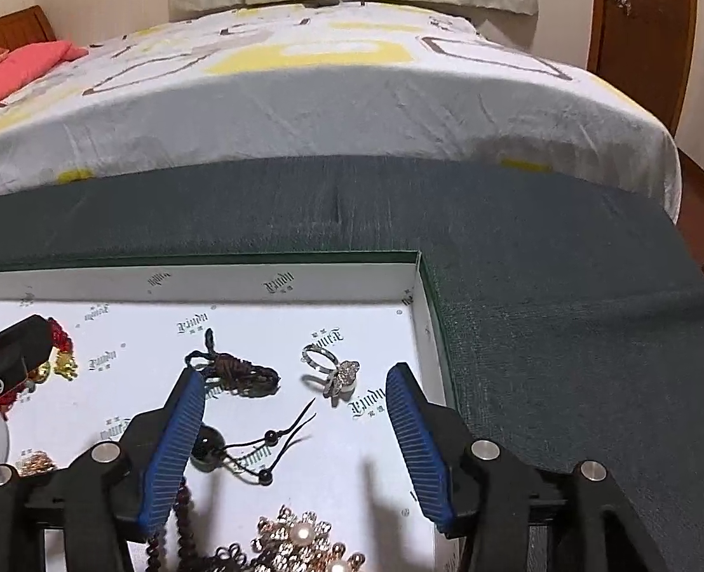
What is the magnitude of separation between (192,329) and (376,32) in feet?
2.175

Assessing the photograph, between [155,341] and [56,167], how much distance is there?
16.42 inches

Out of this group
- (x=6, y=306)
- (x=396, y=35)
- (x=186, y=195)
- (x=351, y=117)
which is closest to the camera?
(x=6, y=306)

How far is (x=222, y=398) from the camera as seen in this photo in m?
0.176

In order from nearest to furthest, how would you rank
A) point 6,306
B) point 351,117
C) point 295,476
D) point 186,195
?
point 295,476, point 6,306, point 186,195, point 351,117

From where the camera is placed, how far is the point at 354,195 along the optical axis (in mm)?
337

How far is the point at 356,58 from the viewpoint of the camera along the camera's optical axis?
0.393 meters

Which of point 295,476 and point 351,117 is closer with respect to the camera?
point 295,476

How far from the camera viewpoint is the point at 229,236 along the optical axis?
0.963ft

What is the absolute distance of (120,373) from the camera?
0.182 meters

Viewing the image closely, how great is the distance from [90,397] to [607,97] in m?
0.609

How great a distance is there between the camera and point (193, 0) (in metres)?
1.296

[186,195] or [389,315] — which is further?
[186,195]

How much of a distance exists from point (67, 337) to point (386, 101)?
0.363 meters

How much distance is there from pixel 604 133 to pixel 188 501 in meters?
0.526

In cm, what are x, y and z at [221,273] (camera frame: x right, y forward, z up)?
(-7.2, 20.7, 0.7)

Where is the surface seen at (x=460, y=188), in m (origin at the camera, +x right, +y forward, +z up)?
(0.103, 0.347, 0.089)

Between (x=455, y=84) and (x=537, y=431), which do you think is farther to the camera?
(x=455, y=84)

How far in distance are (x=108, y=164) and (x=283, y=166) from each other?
241 mm

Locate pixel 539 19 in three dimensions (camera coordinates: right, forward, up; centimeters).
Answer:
(94.6, 137.4, 123.6)

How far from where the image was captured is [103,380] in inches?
6.99

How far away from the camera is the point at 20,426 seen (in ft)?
0.487

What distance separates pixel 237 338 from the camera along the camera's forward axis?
0.663ft
